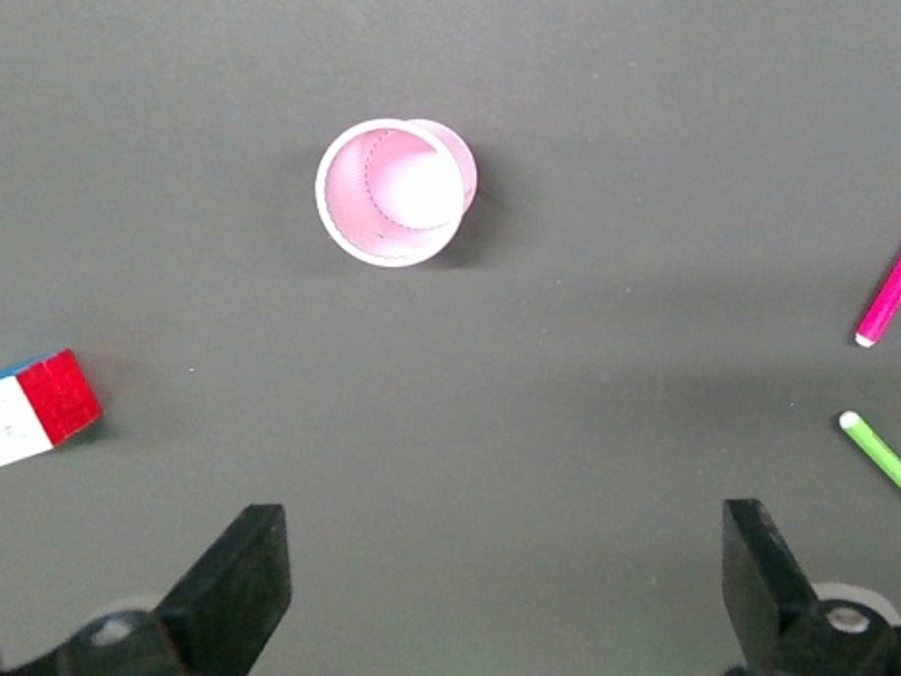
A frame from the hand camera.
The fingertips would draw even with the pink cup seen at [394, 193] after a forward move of 39.0 centimeters.
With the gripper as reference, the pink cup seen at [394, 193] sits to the left.
